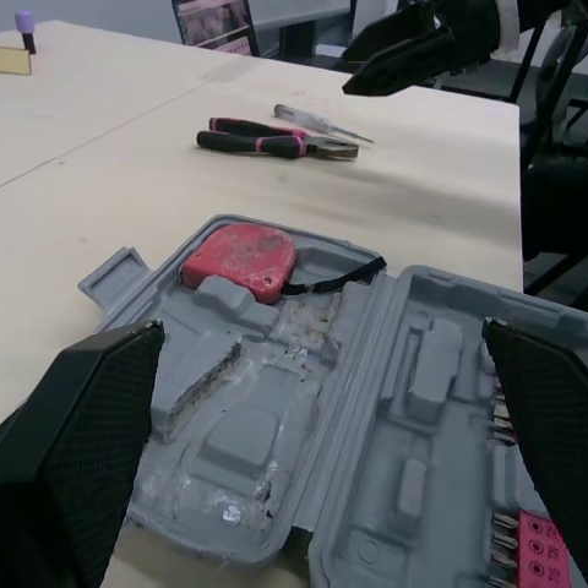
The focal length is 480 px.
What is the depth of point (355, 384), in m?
0.224
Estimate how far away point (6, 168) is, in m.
0.400
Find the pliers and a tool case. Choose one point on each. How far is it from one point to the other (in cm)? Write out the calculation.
Pliers: pixel (230, 135), depth ≈ 45.5 cm
Tool case: pixel (331, 415), depth ≈ 21.1 cm
Offset across the image ≈ 21.4 cm
Depth offset = 45.5 - 21.1 = 24.4 cm
Distance = sqrt(offset across the image^2 + depth offset^2) = sqrt(21.4^2 + 24.4^2) = 32.5 cm
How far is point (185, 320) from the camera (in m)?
0.257
